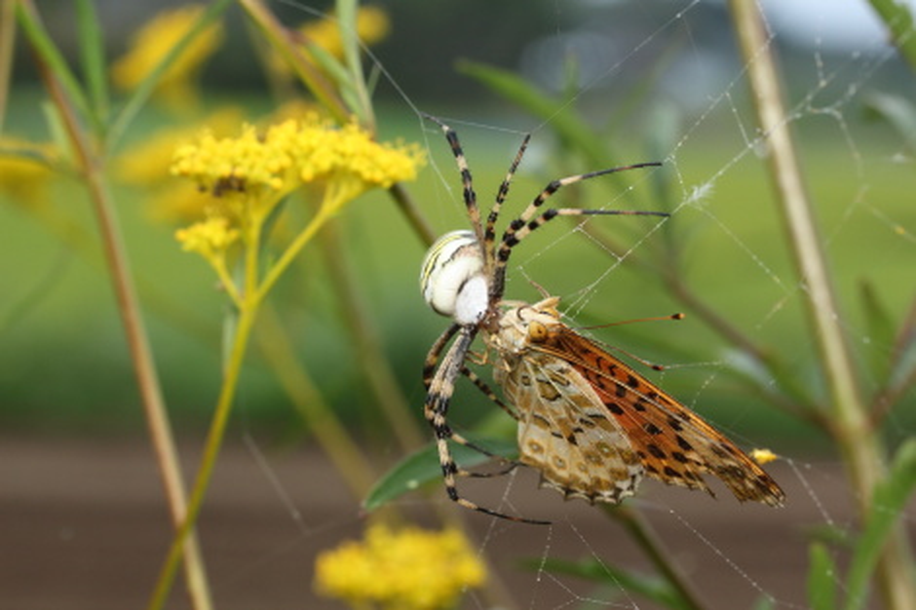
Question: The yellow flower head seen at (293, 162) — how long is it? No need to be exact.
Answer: 0.03 m

